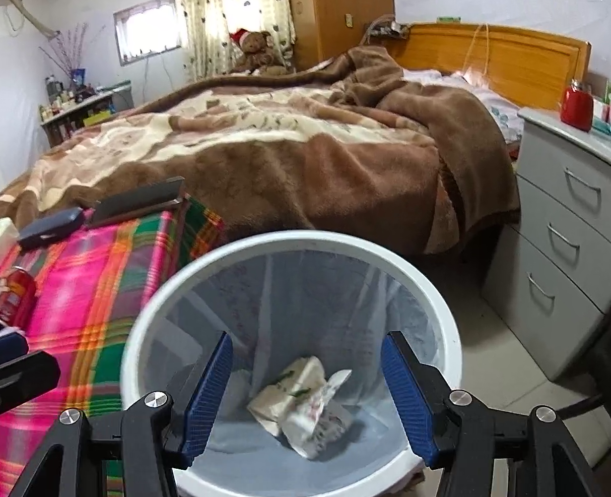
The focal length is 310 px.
Depth to point <495, 326>, please. I need it in mm.
734 mm

Need to know the nearer one: point <466, 421> or point <109, 115>.
point <466, 421>

Who is nearer to the camera, point <451, 28> or point <527, 133>?
point <527, 133>

Could you check if point <111, 259> is closer to the camera than 200 mm? (yes/no)
no

For this image, determine the depth of point <311, 84>. I need it in mm.
1335 mm

Judging from the image, how far is point <495, 326> from point <466, 421>? I need it in mm.
849 mm

How far is point <109, 115> from point <527, 133>? I need it in mm.
2426 mm

